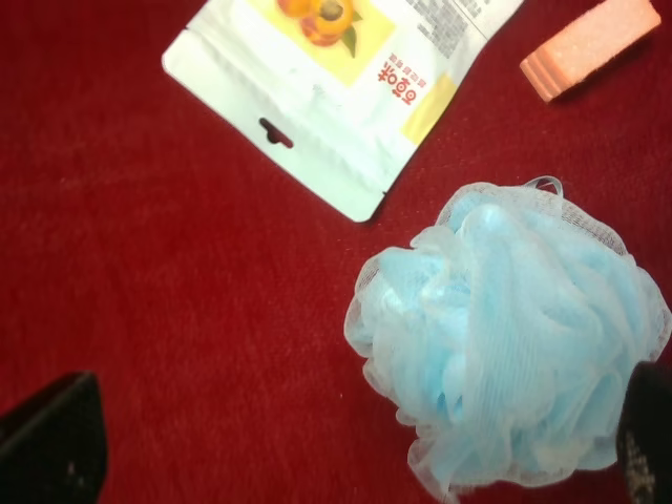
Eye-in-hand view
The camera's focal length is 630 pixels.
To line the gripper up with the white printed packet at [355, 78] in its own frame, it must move 3 centimetres up.
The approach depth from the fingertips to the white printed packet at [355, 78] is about 25 centimetres.
